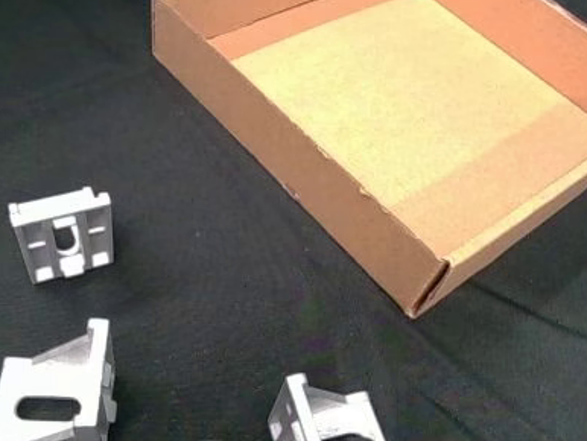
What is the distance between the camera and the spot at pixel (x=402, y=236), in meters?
around 0.239 m
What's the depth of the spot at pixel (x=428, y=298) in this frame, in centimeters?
around 24.5 cm
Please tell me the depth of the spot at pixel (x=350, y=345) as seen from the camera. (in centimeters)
around 24.3 cm
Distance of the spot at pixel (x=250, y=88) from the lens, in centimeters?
around 27.2 cm
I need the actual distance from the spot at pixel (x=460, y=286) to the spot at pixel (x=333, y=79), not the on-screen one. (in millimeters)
around 138 mm
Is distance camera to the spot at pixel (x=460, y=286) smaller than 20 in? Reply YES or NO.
YES
